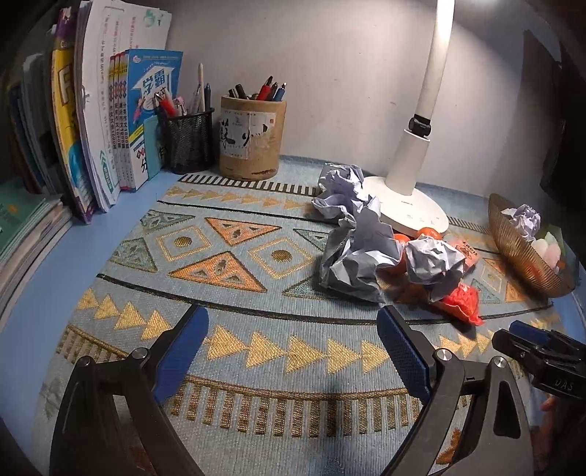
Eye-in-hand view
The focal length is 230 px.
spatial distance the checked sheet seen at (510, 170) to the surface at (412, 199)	no checked sheet in view
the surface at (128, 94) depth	17.9 centimetres
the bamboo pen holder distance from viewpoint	28.0 centimetres
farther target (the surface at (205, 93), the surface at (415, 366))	the surface at (205, 93)
